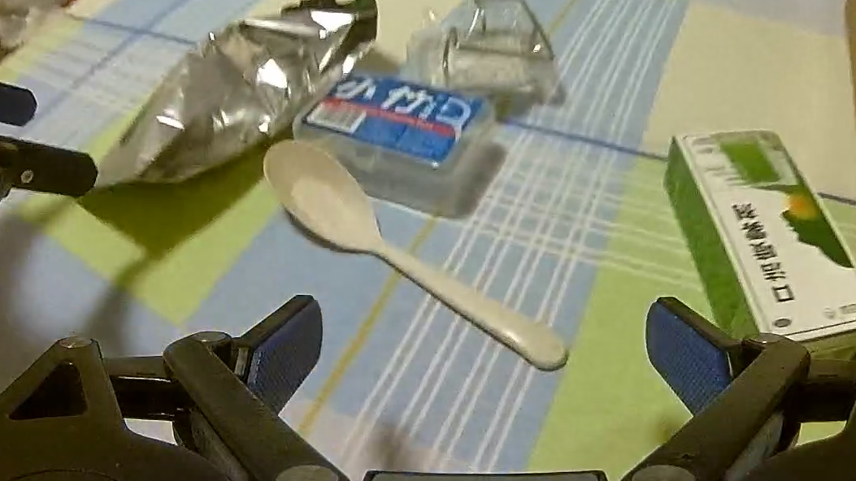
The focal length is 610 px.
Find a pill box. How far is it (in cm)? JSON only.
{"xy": [411, 142], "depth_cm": 25.7}
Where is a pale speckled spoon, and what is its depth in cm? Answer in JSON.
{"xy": [316, 189], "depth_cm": 26.2}
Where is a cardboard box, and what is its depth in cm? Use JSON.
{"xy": [772, 259], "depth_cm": 20.4}
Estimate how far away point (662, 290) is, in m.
0.233
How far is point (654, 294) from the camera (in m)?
0.231
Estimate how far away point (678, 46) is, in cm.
36.1
